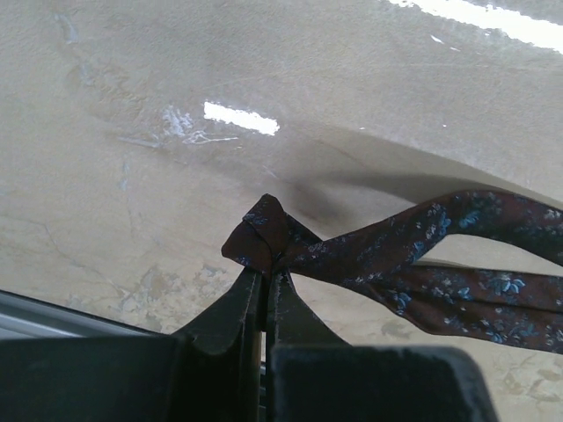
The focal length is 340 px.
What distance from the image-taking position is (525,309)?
8.32 inches

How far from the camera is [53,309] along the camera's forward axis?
0.927 ft

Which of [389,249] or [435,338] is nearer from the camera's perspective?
[389,249]

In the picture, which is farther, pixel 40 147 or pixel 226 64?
pixel 40 147

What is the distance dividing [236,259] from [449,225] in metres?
0.127

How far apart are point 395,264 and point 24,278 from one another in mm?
280

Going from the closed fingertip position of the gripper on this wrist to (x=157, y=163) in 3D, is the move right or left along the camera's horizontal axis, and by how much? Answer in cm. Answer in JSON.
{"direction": "left", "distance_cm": 7.0}

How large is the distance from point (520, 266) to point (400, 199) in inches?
3.46

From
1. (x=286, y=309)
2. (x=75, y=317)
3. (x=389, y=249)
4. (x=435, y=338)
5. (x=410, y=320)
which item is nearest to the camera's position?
(x=286, y=309)

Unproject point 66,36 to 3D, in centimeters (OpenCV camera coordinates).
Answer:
(-11.6, -9.3, 17.8)

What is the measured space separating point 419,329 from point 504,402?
0.388ft

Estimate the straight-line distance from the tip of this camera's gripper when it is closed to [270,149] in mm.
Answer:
76

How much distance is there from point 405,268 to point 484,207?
0.185ft

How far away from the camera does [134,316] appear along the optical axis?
273mm

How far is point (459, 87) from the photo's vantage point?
166 millimetres

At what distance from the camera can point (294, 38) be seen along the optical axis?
165 millimetres

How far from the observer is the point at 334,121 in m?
0.182

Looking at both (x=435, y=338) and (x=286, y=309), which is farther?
(x=435, y=338)

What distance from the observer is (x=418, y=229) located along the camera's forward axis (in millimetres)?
191

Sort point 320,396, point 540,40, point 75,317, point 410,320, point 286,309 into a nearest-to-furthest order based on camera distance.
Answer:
1. point 320,396
2. point 286,309
3. point 540,40
4. point 410,320
5. point 75,317

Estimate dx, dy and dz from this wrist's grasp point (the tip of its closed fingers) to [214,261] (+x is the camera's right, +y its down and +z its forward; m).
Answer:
(-0.042, 0.008, 0.088)

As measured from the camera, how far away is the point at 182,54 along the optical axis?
6.88 inches

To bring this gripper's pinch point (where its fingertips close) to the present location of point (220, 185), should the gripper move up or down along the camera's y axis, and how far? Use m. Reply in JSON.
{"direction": "up", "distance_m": 0.041}

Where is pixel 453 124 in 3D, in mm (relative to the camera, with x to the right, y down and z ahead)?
(85, -46, 175)

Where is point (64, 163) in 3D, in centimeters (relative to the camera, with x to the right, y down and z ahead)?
(-14.0, -3.2, 21.4)

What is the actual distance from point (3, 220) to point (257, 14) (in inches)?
8.98

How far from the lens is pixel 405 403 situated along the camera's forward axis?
0.030 m
